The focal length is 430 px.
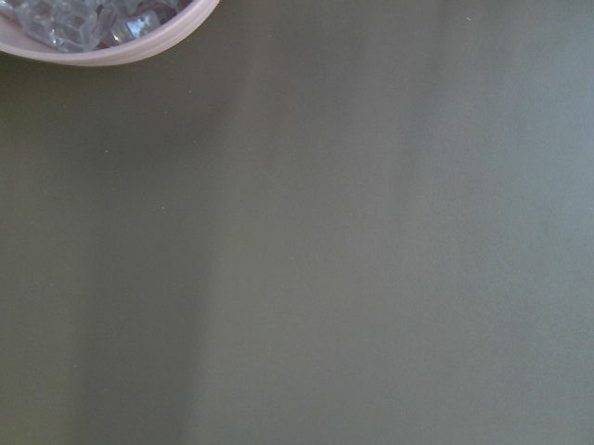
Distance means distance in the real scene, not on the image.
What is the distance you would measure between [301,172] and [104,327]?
189mm

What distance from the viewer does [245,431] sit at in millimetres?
333

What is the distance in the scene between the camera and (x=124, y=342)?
1.067ft

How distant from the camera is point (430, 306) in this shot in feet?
1.09

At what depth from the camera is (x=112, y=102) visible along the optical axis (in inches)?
12.33

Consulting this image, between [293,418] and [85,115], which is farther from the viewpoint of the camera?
[293,418]

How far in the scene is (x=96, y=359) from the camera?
1.067 ft

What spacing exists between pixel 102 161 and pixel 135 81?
0.210ft

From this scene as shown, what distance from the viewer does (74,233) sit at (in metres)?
0.32

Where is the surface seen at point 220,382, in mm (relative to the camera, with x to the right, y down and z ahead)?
(-60, 124, 330)

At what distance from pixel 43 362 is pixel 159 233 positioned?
0.434 ft

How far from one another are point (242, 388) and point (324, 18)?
0.29 meters

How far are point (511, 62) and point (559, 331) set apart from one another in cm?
21.2

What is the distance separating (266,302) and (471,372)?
170 mm

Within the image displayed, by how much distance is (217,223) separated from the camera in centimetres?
32.2

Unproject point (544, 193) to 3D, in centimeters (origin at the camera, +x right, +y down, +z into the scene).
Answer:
(18.9, -2.1, 32.9)

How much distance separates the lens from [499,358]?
337mm

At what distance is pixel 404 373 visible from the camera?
0.34 meters

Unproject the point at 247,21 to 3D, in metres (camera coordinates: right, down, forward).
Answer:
(-0.037, -0.145, 0.313)
